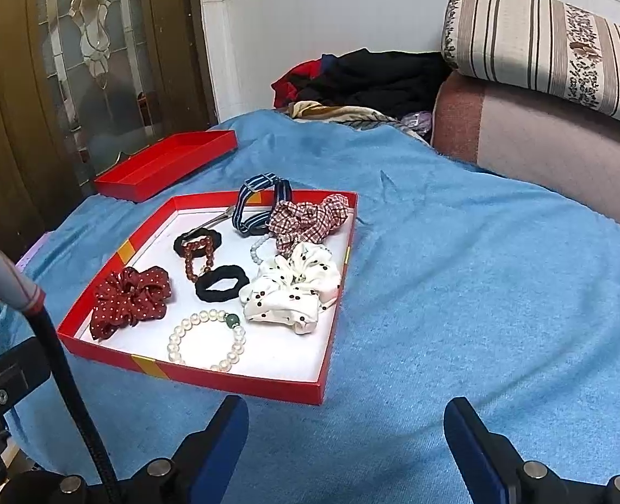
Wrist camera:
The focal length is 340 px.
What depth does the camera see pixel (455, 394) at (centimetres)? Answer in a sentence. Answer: From where the picture was taken, pixel (455, 394) is about 20.6 cm away.
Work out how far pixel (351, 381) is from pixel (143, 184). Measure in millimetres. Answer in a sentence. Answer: From pixel (351, 381) to pixel (143, 184) it is 465 mm.
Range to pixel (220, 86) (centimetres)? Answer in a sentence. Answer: The distance between the lens and pixel (220, 86) is 113.3 cm.
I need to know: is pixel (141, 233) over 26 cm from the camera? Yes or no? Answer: yes
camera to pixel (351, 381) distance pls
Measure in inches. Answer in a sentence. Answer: In this image, the depth of pixel (351, 381) is roughly 8.8 in.
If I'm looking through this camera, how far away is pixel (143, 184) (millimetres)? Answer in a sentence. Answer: The depth of pixel (143, 184) is 502 mm.
